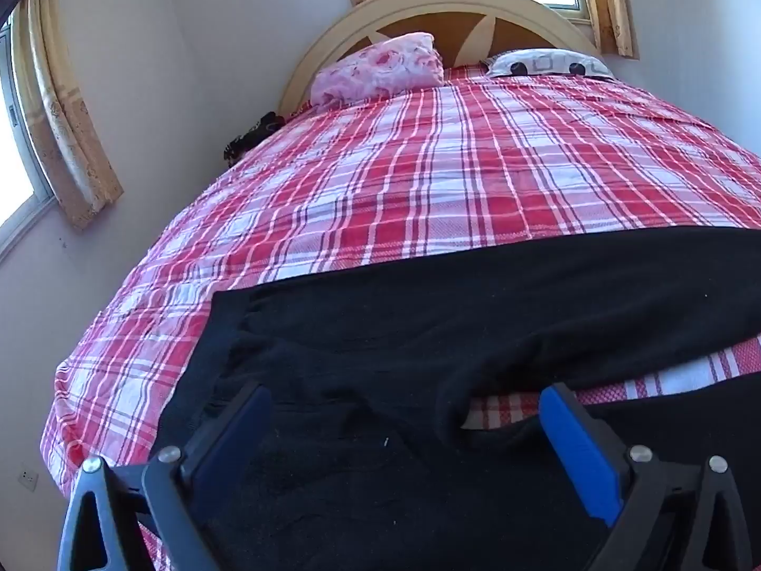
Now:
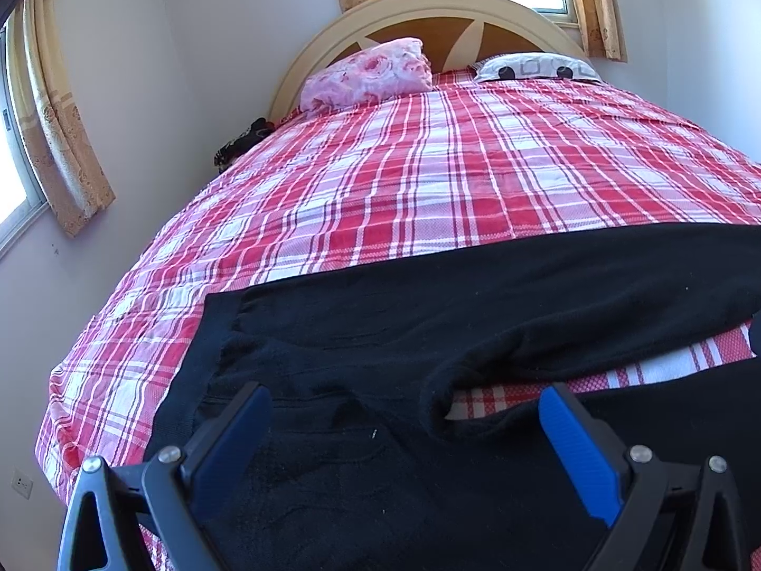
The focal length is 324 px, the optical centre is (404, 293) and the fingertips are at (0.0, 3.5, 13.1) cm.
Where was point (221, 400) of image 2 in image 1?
[226, 402]
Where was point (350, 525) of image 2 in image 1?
[360, 535]
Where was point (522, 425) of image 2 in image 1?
[537, 436]
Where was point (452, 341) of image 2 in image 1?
[468, 345]
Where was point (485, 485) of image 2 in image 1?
[498, 496]
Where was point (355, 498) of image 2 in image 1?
[366, 507]
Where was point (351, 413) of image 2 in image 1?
[363, 419]
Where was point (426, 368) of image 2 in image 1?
[442, 375]
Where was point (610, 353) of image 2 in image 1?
[629, 361]
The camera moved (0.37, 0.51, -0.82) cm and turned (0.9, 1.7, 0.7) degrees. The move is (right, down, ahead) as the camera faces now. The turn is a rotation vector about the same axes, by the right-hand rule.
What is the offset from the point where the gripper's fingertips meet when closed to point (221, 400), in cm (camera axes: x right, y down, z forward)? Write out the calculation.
Match in image 1: (226, 402)
Lens distortion: noticeable, but triangulation still works here
With the camera's turn undone = (226, 402) rotated by (-0.9, -1.7, -0.7) degrees = (214, 412)
Parallax in y = 412 − 400 = 12 px
Pixels from centre = 412 − 293 = 119 px
Depth = (focal length × move down − pixels from centre × move ahead) ÷ parallax = (324 × 0.51 − 119 × (-0.82)) ÷ 12 = (165.24 − (-97.58)) ÷ 12 = 262.82 ÷ 12 = 21.9 cm
Right of the camera ≈ -14.6 cm
Down from the camera ≈ 8.6 cm
From the fingertips = (right, down, depth) − fingertips = (-14.6, 8.6, 21.9) − (0.0, 3.5, 13.1) = (-14.6, 5.1, 8.8) cm
Between the fingers? no
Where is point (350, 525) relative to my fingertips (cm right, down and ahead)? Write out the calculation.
Match in image 1: (360, 535)
Lens distortion: too large to triangulate
Estimated depth ≈ 14.1 cm
Right of the camera ≈ -2.9 cm
Down from the camera ≈ 12.6 cm
From the fingertips = (right, down, depth) − fingertips = (-2.9, 12.6, 14.1) − (0.0, 3.5, 13.1) = (-2.9, 9.1, 1.0) cm
Between the fingers? no
